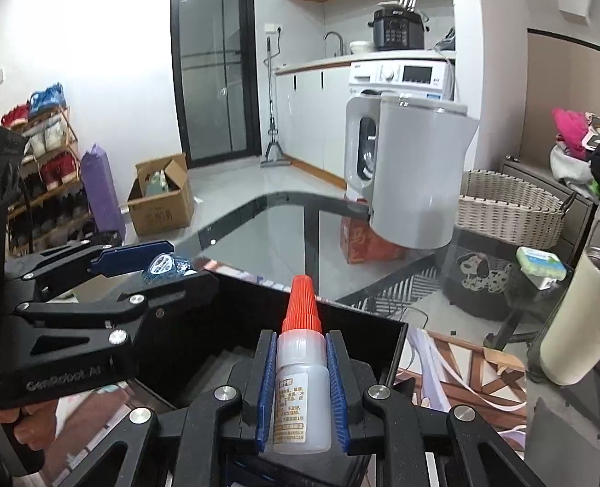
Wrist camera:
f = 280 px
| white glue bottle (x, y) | x=300, y=393 |
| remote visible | False. |
